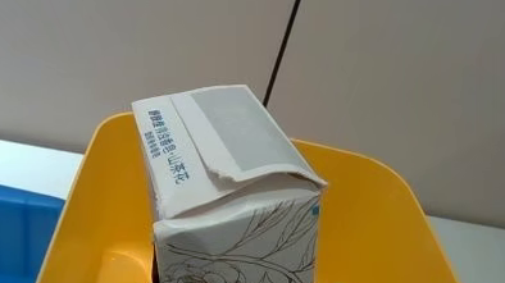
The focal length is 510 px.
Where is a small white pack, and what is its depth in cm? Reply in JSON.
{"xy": [237, 192], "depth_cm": 11.0}
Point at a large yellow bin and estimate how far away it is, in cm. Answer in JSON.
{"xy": [380, 250], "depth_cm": 32.5}
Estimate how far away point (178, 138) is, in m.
0.130
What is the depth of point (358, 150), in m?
0.487
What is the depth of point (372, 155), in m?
0.491
